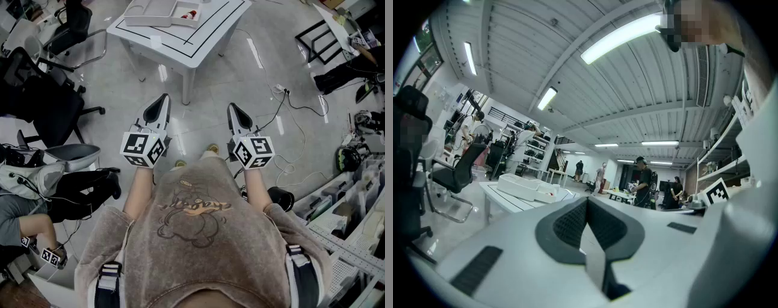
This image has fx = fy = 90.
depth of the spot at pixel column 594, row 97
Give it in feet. 6.9 feet
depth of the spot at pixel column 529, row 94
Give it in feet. 7.9 feet
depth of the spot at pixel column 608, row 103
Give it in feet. 7.2 feet
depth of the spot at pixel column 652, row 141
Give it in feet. 8.2 feet
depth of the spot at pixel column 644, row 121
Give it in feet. 7.6 feet
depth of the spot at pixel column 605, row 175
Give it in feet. 16.1 feet
